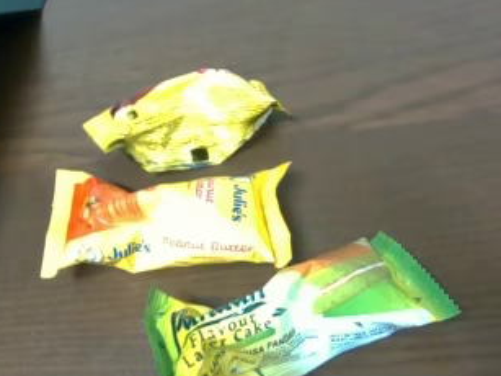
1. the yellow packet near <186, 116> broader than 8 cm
no
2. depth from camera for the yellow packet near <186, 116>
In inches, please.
11.6 in
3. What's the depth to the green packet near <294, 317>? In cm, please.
20.5 cm
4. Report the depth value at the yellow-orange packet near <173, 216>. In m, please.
0.256 m
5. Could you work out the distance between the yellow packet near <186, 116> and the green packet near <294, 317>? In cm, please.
13.8 cm
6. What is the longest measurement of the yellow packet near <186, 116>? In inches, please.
3.4 in
